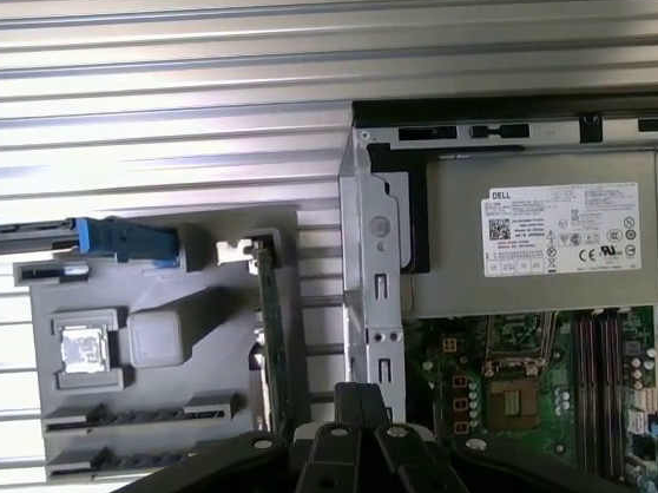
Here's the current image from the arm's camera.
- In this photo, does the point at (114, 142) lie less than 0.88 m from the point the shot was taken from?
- Yes
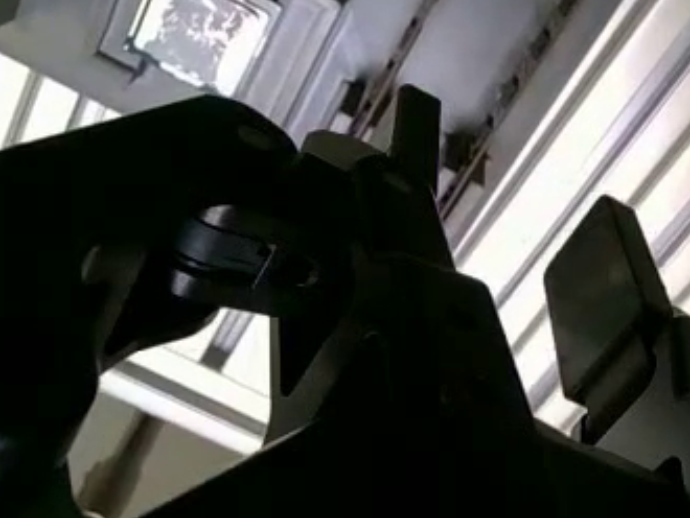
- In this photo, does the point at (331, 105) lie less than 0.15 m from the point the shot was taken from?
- No
